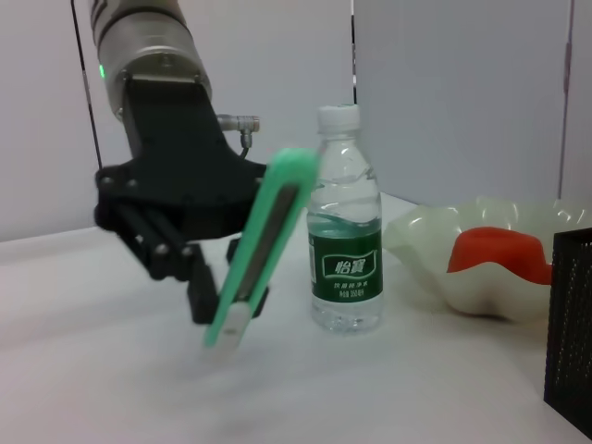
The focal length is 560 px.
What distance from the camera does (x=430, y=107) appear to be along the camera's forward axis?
74.6 cm

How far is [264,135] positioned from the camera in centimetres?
87.1

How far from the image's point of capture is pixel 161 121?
0.31 m

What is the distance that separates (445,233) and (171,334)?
0.29m

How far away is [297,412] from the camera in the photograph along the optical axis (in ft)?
1.17

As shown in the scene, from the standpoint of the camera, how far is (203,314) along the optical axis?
26.3 cm

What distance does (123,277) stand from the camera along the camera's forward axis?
59.6cm

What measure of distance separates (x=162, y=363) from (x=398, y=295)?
8.54 inches

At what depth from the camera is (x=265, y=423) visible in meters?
0.35

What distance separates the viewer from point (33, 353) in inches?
17.66

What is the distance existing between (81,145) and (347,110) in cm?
50.6

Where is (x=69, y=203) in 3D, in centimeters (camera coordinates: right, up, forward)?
(-32.9, 2.9, 80.0)

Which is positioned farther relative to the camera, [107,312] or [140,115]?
[107,312]

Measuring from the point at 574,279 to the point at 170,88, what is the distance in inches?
9.93

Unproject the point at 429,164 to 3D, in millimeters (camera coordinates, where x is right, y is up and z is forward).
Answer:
(175, 82, 770)

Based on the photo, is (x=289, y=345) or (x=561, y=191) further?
(x=561, y=191)

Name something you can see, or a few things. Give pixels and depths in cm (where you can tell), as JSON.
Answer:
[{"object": "art knife", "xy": [260, 246]}, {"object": "bottle", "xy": [348, 246], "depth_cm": 42.5}]

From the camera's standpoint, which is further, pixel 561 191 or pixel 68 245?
pixel 68 245
